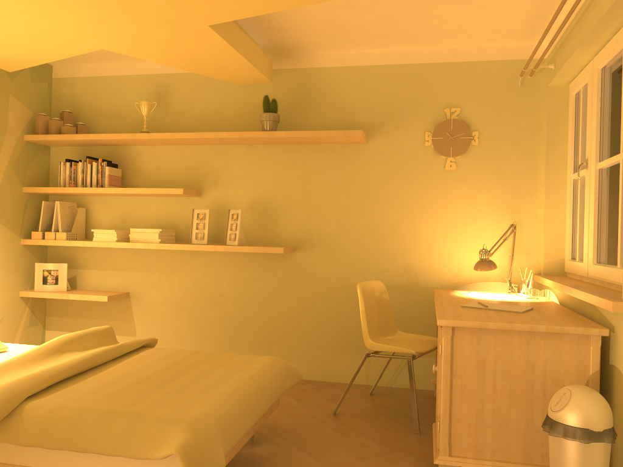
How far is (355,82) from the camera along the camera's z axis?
12.8 feet

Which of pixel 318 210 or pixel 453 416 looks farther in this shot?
pixel 318 210

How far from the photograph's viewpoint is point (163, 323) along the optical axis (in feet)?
13.8

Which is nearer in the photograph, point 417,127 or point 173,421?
point 173,421

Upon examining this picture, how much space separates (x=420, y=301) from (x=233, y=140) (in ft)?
5.79

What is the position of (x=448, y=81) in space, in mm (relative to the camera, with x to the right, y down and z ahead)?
(958, -1060, 3769)

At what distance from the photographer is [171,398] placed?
2.07 metres

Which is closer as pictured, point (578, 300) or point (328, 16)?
point (578, 300)

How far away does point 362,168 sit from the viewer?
3892mm

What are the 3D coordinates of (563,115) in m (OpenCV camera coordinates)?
(1.66, -0.78, 3.56)

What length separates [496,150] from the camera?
3.70m

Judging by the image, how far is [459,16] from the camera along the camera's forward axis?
127 inches

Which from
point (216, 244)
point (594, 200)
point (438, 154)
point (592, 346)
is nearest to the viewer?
point (592, 346)

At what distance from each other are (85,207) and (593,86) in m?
3.71

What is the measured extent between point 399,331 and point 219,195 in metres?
1.69

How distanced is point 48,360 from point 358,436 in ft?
5.28

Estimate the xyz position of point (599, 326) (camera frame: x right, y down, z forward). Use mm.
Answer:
(1196, 385, 2240)

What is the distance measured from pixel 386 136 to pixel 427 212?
616 millimetres

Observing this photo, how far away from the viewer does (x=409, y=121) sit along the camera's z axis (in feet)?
12.5

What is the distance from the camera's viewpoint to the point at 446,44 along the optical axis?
3698 millimetres

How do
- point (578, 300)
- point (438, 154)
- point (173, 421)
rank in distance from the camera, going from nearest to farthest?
point (173, 421) → point (578, 300) → point (438, 154)

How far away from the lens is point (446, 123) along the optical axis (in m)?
3.75

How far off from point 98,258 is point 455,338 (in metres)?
3.08
